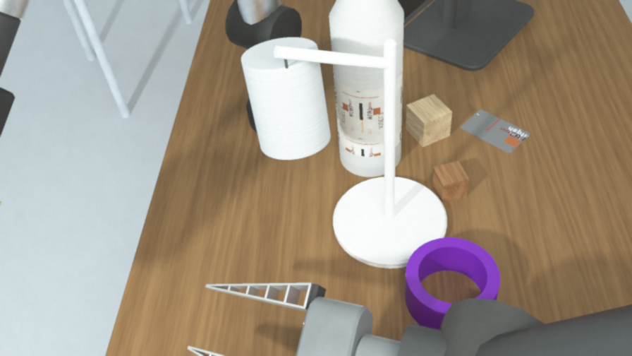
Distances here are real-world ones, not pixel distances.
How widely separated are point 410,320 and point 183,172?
399 millimetres

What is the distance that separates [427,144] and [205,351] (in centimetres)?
45.2

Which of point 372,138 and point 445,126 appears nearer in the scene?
point 372,138

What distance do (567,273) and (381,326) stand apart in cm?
23.2

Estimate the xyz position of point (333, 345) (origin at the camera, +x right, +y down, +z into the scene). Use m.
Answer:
(0.016, 0.150, 0.558)

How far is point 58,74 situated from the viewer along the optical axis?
218.3 centimetres

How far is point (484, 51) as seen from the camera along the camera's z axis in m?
1.03

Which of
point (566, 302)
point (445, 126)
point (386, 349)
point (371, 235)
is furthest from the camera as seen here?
point (445, 126)

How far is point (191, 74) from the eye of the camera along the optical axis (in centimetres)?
107.4

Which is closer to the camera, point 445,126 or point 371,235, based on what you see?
point 371,235

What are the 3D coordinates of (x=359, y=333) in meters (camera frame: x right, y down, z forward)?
(0.040, 0.142, 0.569)

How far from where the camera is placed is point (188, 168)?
36.04 inches

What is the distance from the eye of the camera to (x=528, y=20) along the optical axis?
1091mm

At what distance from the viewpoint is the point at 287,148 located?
2.126ft

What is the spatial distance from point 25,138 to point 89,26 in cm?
46.5

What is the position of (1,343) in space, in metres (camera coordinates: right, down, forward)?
(-0.737, 0.387, 1.455)

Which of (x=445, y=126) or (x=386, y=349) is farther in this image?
(x=445, y=126)

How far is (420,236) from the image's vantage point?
2.550 ft

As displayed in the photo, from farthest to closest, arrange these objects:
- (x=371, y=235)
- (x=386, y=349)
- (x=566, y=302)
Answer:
(x=371, y=235), (x=566, y=302), (x=386, y=349)

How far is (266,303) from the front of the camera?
74.6 centimetres

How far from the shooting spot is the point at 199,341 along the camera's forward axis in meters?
0.72

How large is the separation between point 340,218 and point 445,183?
0.14 metres

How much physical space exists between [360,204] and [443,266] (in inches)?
5.45
